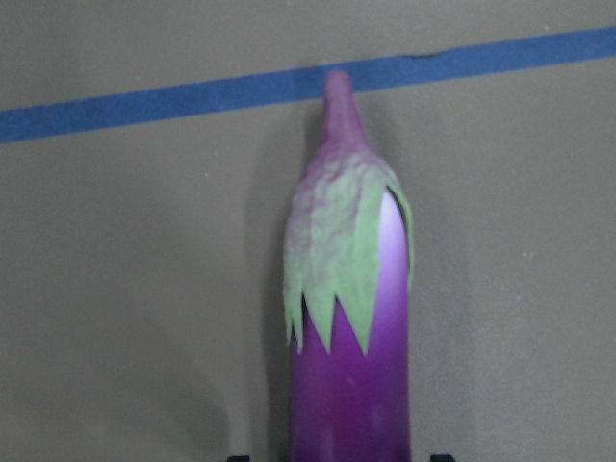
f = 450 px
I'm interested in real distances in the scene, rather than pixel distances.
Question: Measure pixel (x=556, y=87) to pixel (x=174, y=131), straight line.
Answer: The distance is about 135 mm.

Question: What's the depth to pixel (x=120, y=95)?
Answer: Roughly 149 mm.

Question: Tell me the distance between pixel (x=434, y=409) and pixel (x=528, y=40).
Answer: 138 mm

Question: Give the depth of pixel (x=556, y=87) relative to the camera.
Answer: I'd estimate 158 mm.

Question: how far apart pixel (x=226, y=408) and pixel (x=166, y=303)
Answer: Best guess: 44 mm.

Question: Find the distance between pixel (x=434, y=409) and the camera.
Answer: I'd estimate 169 mm.

